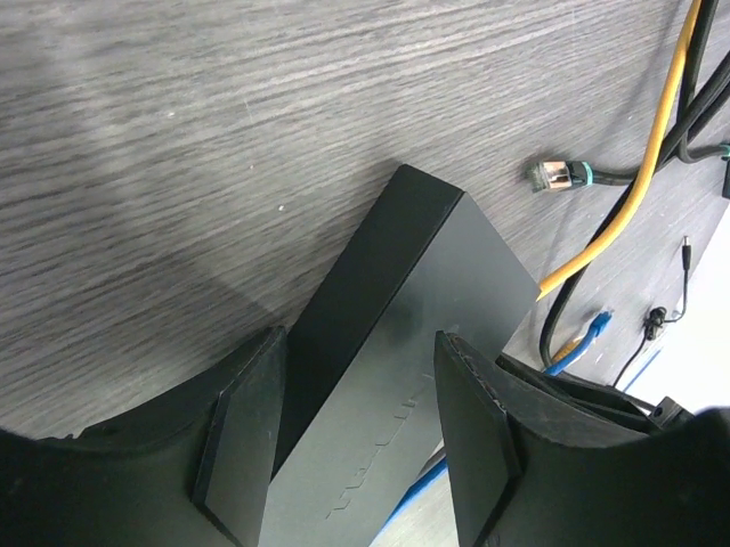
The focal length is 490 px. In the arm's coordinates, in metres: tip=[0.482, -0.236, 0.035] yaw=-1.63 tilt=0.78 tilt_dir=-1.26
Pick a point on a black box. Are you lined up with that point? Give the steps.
Black box: at (429, 276)
Spot straight below the gripper: (356, 335)
Offset right in the image ≈ 0.022 m
Offset up in the image ≈ 0.015 m
Image right, in the arm's axes = (cos(yaw), sin(yaw)) = (cos(-1.63), sin(-1.63)) = (-0.059, -0.998)
Image up, in the arm's axes = (-sin(yaw), cos(yaw)) = (0.998, -0.059)
Move = offset right × image right + offset up × image up = 0.022 × (-0.059, -0.998) + 0.015 × (0.998, -0.059) = (0.014, -0.023) m
Goal = tip + move = (0.482, -0.236) + (0.014, -0.023) = (0.496, -0.259) m
Length of the move = √(0.014² + (-0.023)²) = 0.027 m
Lined up (within 0.02 m)? 0.027 ≥ 0.02, so no
